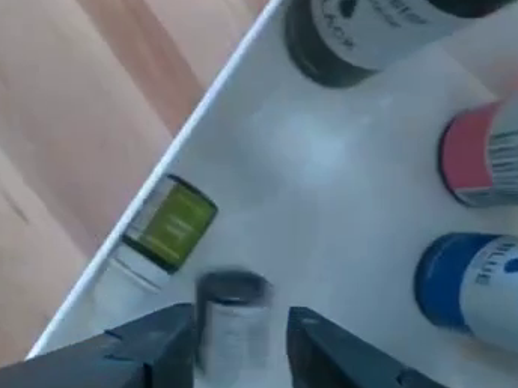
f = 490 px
<question>If we only count the gripper's forward direction, how far is the white tub located at [342, 149] from the fingertips?</question>
<answer>Roughly 65 millimeters.</answer>
<question>Which horizontal and vertical shift centers the end effector on the white tub located at [342, 149]?</question>
<answer>36 millimeters to the right, 28 millimeters up.</answer>
<question>Please check if the fingers are aligned to the small bottle located at [234, 319] within 29 millimeters.</question>
<answer>Yes.</answer>
<question>What distance is the small bottle located at [234, 319] from the camera at?</question>
<answer>Roughly 140 millimeters.</answer>
